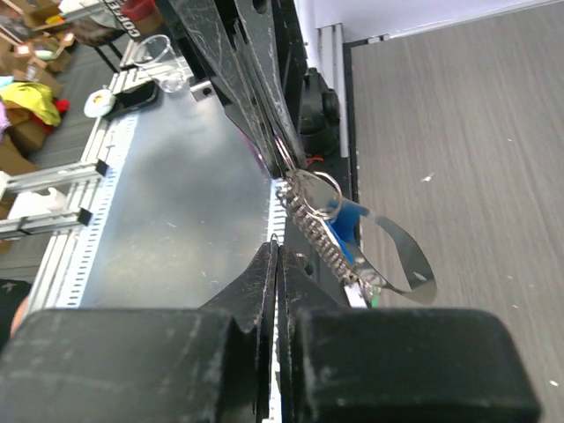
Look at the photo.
Quick one: depth of the point at [126, 292] (inches)?
22.2
Depth of the point at [4, 288] from the viewer (inches)?
27.9
Which is at less depth: the point at [121, 54] or the point at [530, 181]?
point at [530, 181]
Tell me the distance from the camera to the point at [288, 226]. Use inches.
20.7
Which of the point at [453, 83] and the point at [46, 127] is at the greater distance from the camera?
point at [46, 127]
Please determine how far apart the point at [4, 288] and the point at [530, 181] are. Use inches.
37.8
